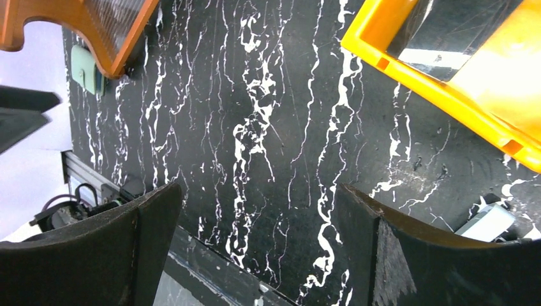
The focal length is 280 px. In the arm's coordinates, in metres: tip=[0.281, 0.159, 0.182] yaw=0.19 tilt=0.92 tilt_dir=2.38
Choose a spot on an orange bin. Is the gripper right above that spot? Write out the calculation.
Orange bin: at (489, 95)
Going straight down, the gripper lands at: (360, 150)
Error right in the image ≈ 0.099 m
Error up in the image ≈ 0.051 m
Image right, in the arm's axes = (cos(yaw), sin(yaw)) = (cos(0.19), sin(0.19)) = (0.982, 0.189)
Image up, in the arm's axes = (-sin(yaw), cos(yaw)) = (-0.189, 0.982)
Move = error right * image right + error up * image up = 0.099 * (0.982, 0.189) + 0.051 * (-0.189, 0.982) = (0.088, 0.069) m
Target = tip + move = (0.281, 0.159) + (0.088, 0.069) = (0.369, 0.228) m
Length of the move = sqrt(0.088^2 + 0.069^2) = 0.112 m
Lined up (within 0.02 m)? 0.112 >= 0.02, so no
